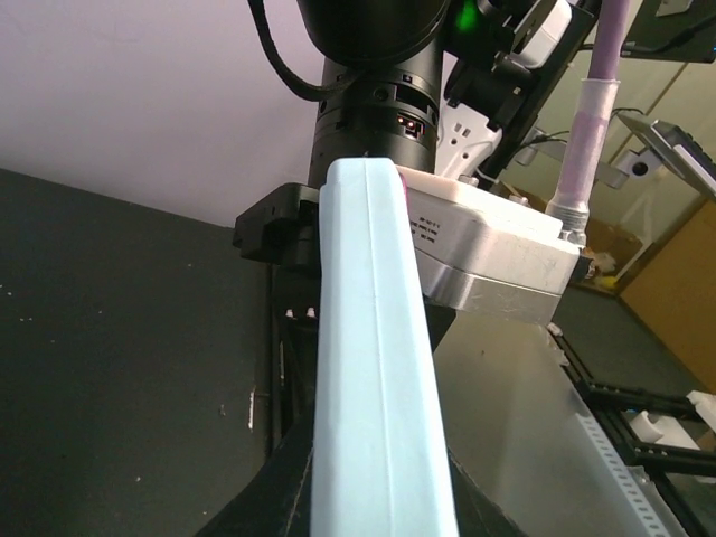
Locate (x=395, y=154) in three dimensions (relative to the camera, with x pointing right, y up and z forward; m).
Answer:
(0.015, 0.047, 0.178)

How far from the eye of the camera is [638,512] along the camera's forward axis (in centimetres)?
56.4

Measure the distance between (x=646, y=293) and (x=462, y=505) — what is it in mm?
4071

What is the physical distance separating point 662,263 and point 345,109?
12.984 ft

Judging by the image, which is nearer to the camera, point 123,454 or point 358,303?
point 358,303

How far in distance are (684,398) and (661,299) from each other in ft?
9.890

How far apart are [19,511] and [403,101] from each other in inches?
14.76

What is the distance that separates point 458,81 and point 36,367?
1.576 feet

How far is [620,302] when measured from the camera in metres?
3.597

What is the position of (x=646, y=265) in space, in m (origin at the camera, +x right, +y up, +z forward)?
(2.297, 0.046, 3.491)

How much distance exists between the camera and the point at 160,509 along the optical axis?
0.345m

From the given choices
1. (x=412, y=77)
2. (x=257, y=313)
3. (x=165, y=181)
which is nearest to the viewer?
(x=412, y=77)

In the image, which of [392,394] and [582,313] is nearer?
[392,394]

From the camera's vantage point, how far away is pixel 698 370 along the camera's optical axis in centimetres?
297.6

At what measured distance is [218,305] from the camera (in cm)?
55.0

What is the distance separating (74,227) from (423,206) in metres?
0.580

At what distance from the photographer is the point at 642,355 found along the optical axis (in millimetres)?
2936

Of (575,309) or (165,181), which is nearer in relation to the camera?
(165,181)

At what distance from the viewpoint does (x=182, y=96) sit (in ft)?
2.071

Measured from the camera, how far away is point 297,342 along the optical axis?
0.192 metres

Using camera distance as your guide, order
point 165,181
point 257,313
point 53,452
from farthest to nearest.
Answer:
point 165,181 → point 257,313 → point 53,452

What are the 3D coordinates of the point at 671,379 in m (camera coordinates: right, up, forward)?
(2.027, -0.703, 2.820)

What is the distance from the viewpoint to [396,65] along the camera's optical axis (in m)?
0.182
